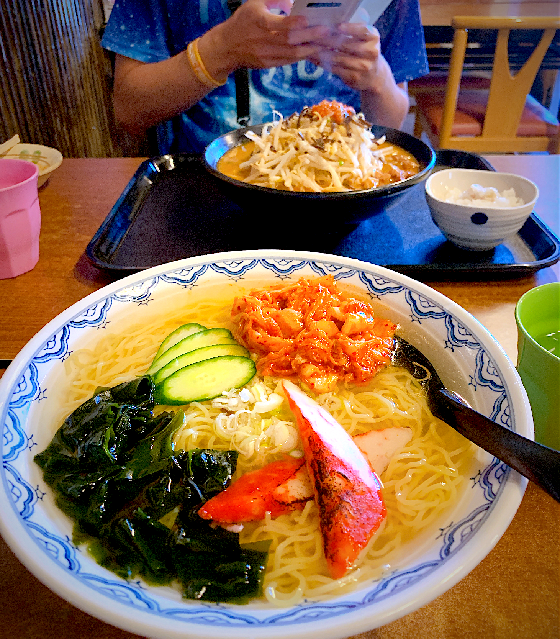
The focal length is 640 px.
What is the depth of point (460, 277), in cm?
51.9
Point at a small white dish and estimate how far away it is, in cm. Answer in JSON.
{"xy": [477, 217], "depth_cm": 50.9}
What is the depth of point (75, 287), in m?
0.518
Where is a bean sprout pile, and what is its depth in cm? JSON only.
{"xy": [323, 154], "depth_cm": 55.9}
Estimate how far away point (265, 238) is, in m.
0.564
